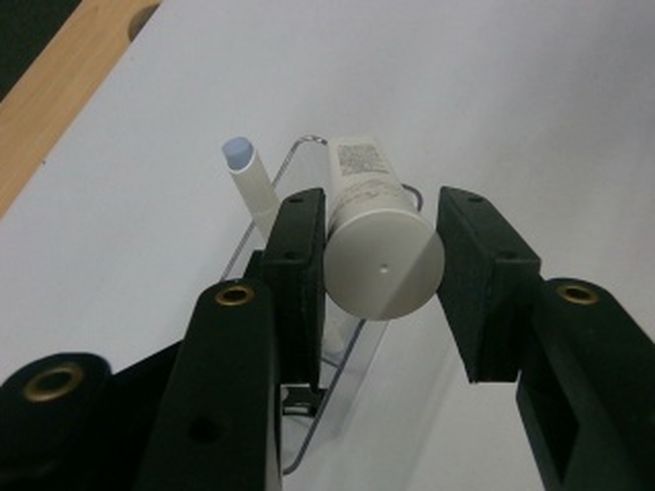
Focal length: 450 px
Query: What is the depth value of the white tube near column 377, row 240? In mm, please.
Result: 94
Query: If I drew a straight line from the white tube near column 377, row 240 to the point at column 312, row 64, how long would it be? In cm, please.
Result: 28.0
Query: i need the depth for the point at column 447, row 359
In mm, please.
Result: 258
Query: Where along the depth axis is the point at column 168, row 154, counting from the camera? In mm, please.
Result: 335
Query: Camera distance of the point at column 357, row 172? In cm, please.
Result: 12.0
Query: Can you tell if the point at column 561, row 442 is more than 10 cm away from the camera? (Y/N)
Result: N
